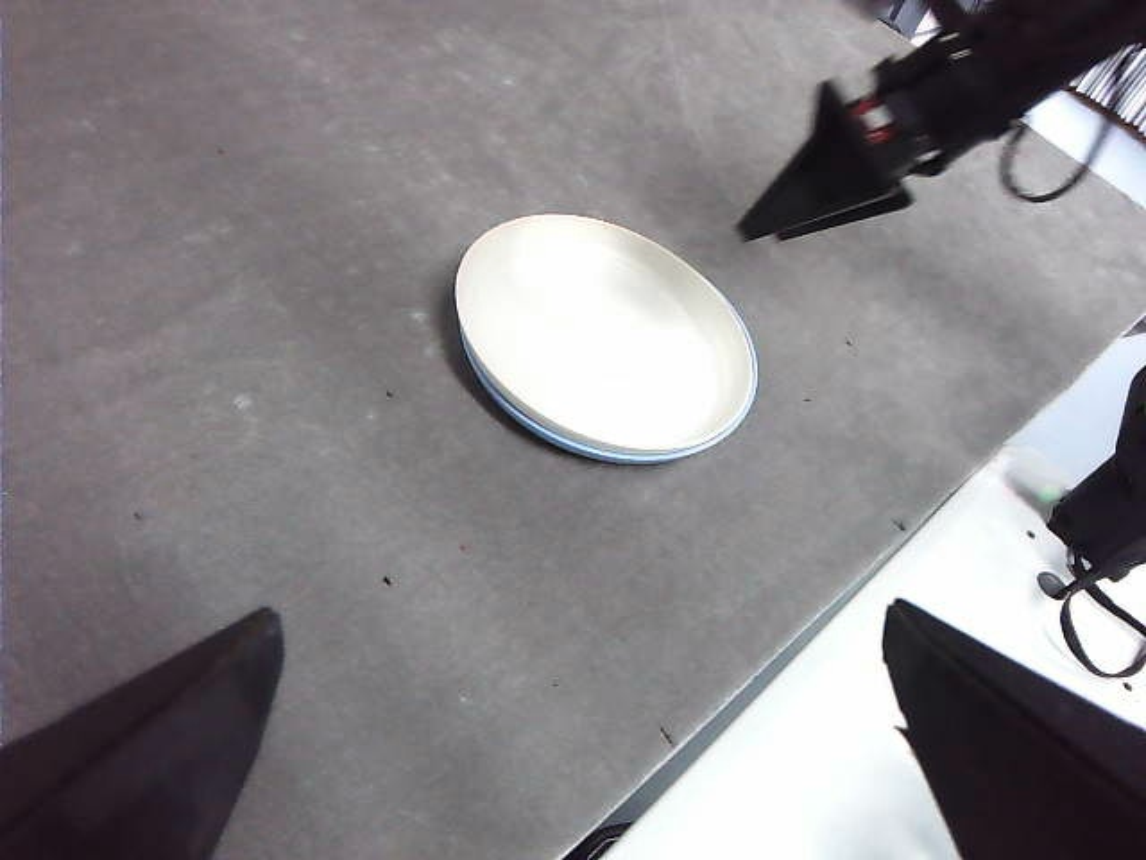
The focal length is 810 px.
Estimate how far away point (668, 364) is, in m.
0.541
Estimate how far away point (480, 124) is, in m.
0.672
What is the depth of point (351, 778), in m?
0.353
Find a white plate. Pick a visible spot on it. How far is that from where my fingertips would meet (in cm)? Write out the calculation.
Where the fingertips would meet: at (593, 626), depth ≈ 12.3 cm
White plate: at (595, 330), depth ≈ 54.4 cm
Forward = object depth - fingertip depth = 54.4 - 12.3 = 42.1 cm
Right of the fingertips ≈ 0.5 cm
Down from the fingertips ≈ -9.7 cm
Total distance = √(forward² + right² + down²) = √(42.1² + 0.5² + (-9.7)²) = 43.2 cm
